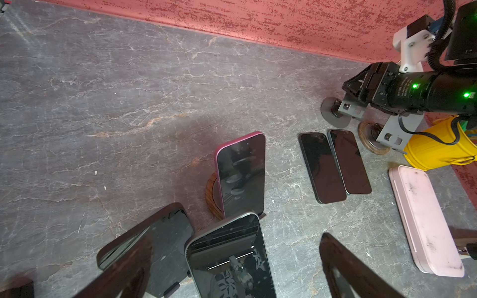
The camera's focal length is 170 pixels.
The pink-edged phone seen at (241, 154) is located 11.7 centimeters from the end effector's fingertips.
